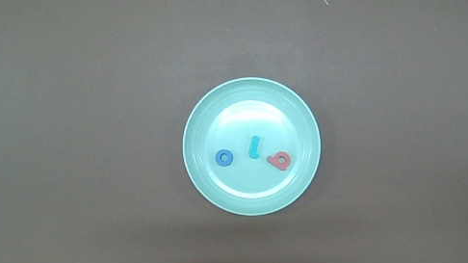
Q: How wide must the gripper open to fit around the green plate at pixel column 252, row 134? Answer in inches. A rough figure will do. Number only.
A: 8
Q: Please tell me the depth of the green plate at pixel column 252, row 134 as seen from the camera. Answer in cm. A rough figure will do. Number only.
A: 56
